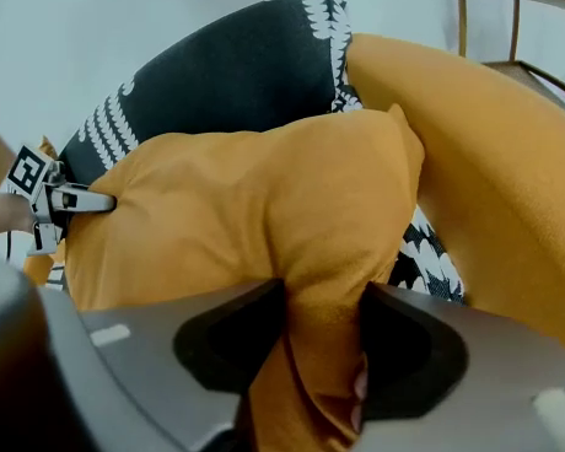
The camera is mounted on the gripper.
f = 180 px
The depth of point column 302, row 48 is 249 millimeters.
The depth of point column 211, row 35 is 248 millimeters.
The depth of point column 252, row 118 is 348 millimeters.
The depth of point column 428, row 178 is 132 millimeters.
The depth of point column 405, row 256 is 151 millimeters.
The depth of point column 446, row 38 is 207 millimeters.
